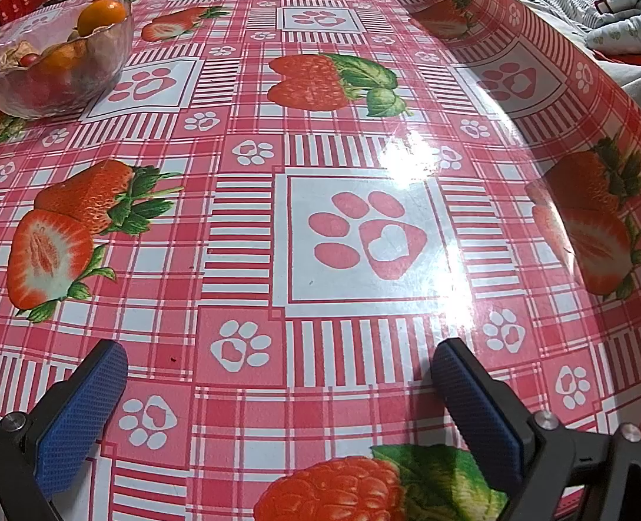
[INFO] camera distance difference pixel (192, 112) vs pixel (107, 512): 0.10 meters.
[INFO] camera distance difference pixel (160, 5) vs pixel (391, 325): 0.17 meters.
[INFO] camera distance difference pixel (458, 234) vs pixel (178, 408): 0.05 meters.
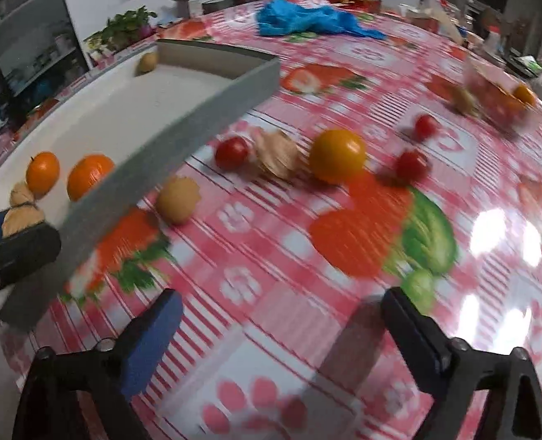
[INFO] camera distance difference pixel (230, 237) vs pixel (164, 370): 0.04 meters.
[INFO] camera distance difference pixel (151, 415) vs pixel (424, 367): 0.02 meters.
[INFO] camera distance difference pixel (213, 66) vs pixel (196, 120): 0.08 meters.
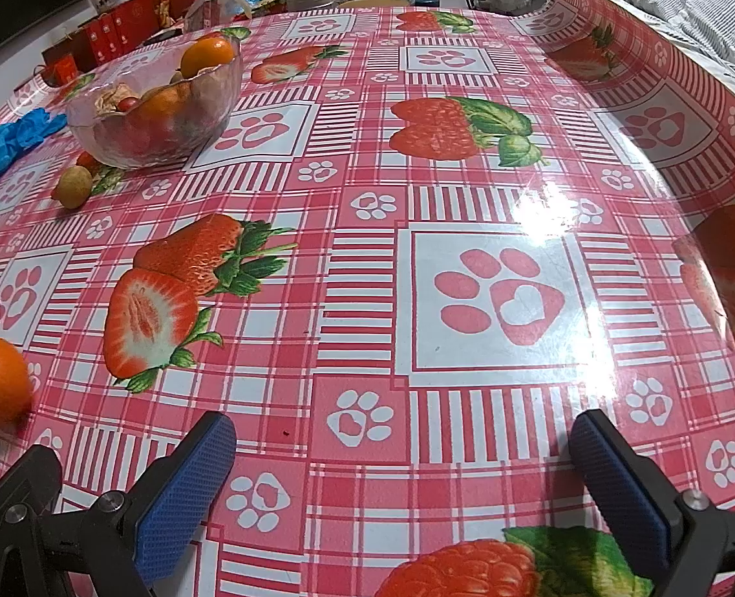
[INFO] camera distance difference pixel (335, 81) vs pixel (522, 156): 0.07 meters.
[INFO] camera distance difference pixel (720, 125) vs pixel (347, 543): 0.04 meters.
